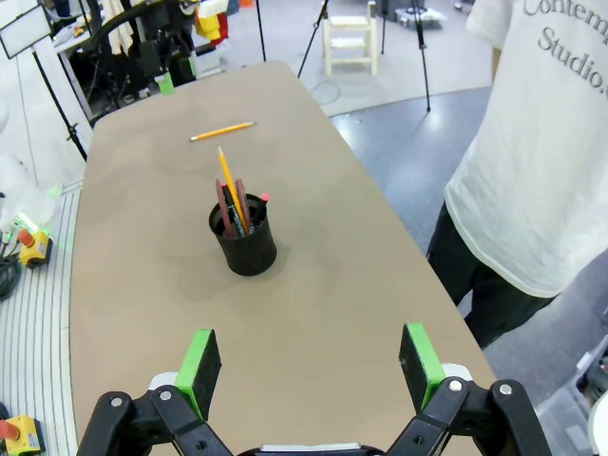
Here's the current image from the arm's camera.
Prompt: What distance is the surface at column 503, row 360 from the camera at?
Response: I'd estimate 1258 millimetres.

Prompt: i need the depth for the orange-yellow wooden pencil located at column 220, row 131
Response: I'd estimate 751 millimetres.

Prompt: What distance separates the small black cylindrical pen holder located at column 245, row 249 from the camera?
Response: Roughly 471 millimetres.

